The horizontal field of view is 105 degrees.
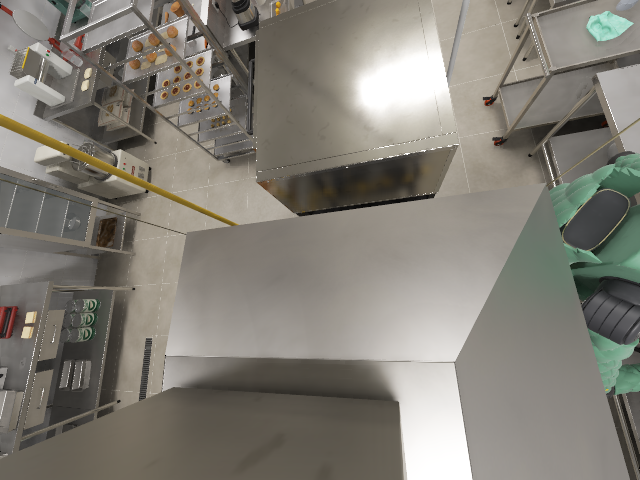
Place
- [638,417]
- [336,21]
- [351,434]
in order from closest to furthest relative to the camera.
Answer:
[351,434], [336,21], [638,417]

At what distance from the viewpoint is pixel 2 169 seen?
2.216 meters

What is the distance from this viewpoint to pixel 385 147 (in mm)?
869

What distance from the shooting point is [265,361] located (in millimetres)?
312

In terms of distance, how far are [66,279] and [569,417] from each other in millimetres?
4564

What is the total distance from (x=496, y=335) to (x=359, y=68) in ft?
3.409

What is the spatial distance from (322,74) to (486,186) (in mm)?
2005

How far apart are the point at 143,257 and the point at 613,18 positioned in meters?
4.817

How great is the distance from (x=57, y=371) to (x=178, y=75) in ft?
12.115

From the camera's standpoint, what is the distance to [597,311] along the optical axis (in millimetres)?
754

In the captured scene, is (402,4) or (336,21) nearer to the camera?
(402,4)

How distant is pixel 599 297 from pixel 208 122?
3.340m

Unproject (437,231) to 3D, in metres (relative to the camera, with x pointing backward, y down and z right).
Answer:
(-0.475, -0.016, 0.227)

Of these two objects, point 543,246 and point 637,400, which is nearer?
point 543,246

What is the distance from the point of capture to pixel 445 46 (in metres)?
2.709

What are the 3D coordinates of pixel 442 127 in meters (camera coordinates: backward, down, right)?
(-0.827, -0.378, 0.412)

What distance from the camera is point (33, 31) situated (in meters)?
2.930

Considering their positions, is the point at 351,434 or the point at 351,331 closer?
the point at 351,434

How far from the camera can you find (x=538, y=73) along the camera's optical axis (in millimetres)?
2374

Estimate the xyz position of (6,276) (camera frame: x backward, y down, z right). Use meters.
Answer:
(-2.656, 0.394, -3.388)

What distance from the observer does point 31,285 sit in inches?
96.09

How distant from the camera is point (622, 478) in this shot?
0.404m

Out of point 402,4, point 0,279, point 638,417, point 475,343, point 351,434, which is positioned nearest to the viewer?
point 351,434
